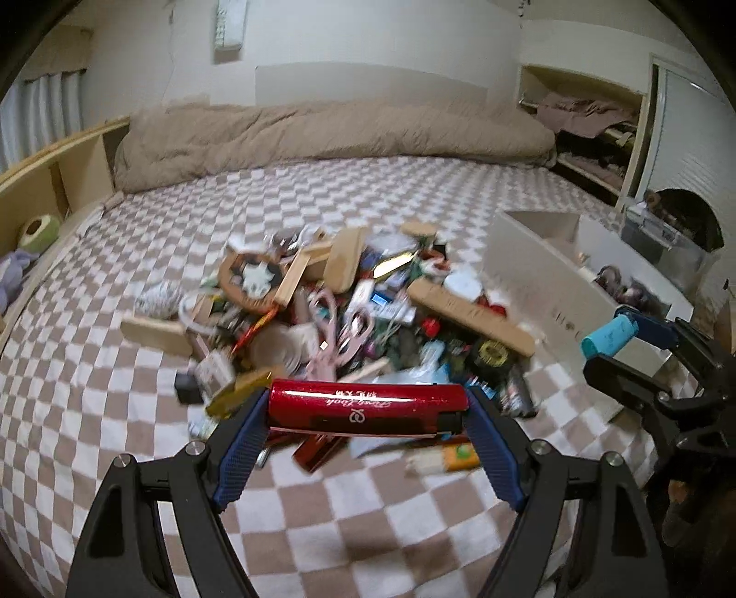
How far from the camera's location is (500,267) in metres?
0.38

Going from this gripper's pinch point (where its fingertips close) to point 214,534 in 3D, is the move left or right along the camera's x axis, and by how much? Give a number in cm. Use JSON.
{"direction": "left", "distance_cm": 3.3}

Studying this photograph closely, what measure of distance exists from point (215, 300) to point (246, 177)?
590 millimetres

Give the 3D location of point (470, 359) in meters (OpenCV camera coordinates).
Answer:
(0.104, 0.043, 0.264)

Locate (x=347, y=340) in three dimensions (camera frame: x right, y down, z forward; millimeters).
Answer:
(-19, 25, 291)

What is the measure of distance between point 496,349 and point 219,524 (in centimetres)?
28.1

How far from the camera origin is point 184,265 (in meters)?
0.41

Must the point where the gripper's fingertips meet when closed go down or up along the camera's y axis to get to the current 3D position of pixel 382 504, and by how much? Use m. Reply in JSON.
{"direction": "down", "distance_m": 0.115}

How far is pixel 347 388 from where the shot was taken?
109mm

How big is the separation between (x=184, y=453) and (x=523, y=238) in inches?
15.33

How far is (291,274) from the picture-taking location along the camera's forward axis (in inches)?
13.11

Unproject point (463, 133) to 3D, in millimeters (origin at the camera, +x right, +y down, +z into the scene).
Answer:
(383, -714, 892)

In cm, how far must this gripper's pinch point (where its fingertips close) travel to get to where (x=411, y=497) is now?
13.3

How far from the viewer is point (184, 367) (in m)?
0.27

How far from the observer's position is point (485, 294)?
383 mm

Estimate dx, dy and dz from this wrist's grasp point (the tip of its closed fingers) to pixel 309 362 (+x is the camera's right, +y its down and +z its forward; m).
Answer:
(-0.056, 0.012, 0.148)

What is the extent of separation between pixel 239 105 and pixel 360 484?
1.32 m

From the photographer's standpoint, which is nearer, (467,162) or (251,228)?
(251,228)

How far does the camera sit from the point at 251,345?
0.26 m

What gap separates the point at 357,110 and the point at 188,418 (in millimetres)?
1104

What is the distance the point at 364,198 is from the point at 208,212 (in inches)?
14.66

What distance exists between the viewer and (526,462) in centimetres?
6.4

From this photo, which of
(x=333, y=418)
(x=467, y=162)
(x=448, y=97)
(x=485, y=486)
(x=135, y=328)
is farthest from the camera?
(x=448, y=97)

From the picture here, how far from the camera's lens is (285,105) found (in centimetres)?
84.7

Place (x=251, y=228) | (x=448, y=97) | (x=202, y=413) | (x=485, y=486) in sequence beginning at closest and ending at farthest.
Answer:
1. (x=485, y=486)
2. (x=202, y=413)
3. (x=251, y=228)
4. (x=448, y=97)

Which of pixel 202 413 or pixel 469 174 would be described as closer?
pixel 202 413

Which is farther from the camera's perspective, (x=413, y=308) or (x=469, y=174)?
(x=469, y=174)
